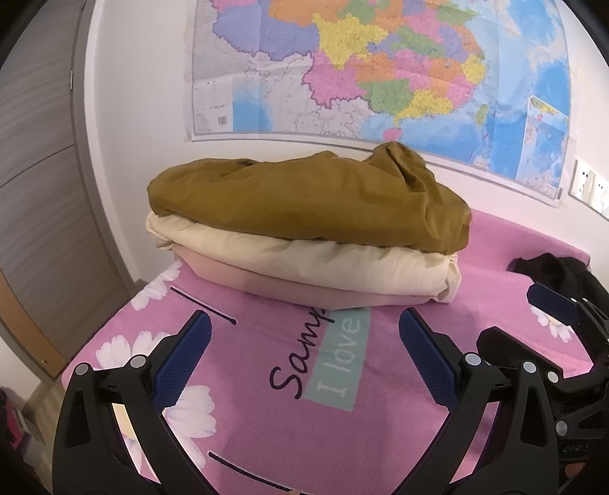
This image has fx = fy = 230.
Along the viewing direction, how far away is the pink blanket @ column 267, row 358?
A. 12.0 in B. 8.3 in C. 17.4 in D. 5.7 in
B. 8.3 in

depth of the point at column 195, row 249
A. 10.8 in B. 20.3 in
A. 10.8 in

Judging from the image, how far is the pink blanket @ column 267, row 358 from the point at column 121, row 362?
A. 1.1 in B. 2.0 in C. 3.7 in D. 6.7 in
D. 6.7 in

